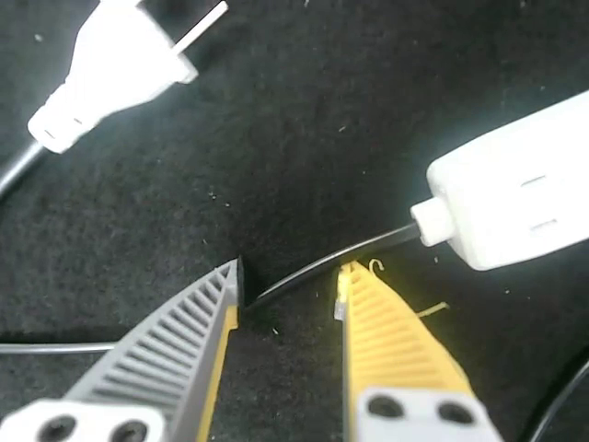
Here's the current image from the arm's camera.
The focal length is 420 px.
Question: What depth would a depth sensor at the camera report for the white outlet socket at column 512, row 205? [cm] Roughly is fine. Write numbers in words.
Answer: nine centimetres

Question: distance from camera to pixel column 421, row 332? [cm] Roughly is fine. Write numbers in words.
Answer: nine centimetres

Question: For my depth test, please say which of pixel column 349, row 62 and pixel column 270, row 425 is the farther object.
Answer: pixel column 270, row 425

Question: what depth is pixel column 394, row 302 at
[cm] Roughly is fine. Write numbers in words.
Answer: ten centimetres

